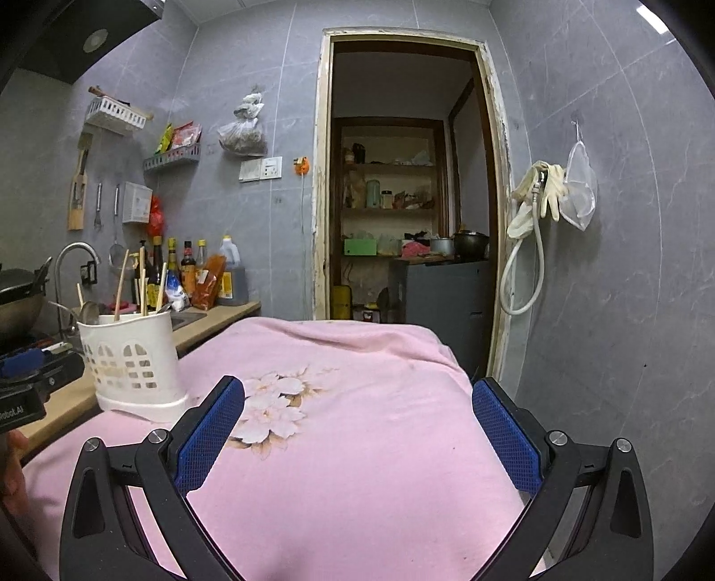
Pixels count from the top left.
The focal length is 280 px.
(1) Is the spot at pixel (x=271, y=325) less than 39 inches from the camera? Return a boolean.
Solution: True
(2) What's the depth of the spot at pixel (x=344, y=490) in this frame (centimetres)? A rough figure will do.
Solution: 19 centimetres.
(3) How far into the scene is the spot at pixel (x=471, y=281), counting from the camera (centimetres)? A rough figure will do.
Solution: 134 centimetres.
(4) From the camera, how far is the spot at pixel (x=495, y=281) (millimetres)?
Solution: 1018 millimetres.
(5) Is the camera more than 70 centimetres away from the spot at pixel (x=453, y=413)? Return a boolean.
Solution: False
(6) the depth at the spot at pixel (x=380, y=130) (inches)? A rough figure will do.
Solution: 82 inches.
